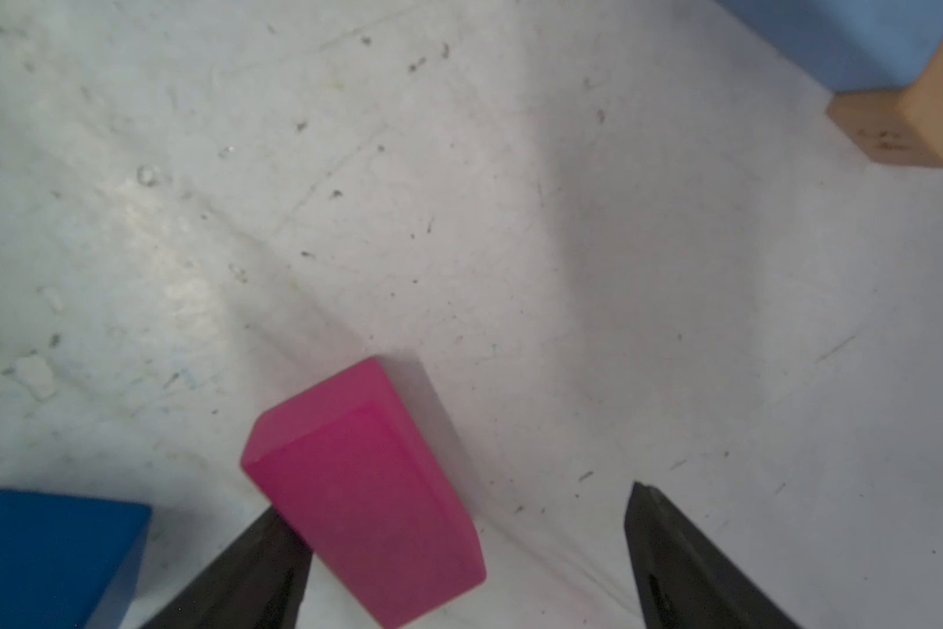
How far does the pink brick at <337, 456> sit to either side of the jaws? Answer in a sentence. With respect to the gripper tips, the lateral displacement of the pink brick at <337, 456> is 0.029 meters to the left.
